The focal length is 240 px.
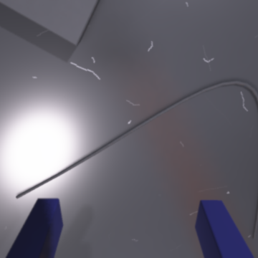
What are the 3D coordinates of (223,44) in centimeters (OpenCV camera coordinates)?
(7.3, -6.5, 19.0)

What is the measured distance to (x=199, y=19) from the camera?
7.13 inches

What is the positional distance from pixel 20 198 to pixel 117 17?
0.20 metres

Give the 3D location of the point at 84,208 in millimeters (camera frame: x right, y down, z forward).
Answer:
(-47, 85, 258)

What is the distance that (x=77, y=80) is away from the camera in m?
0.20

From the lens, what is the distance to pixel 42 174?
23.5cm

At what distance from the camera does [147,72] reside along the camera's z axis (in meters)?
0.20

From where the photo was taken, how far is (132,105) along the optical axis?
0.684 feet

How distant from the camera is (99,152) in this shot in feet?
0.75

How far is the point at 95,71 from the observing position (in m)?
0.19

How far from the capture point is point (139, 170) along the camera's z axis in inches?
9.42

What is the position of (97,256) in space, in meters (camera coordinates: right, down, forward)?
(-0.039, 0.155, 0.294)

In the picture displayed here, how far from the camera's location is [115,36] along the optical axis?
7.18 inches
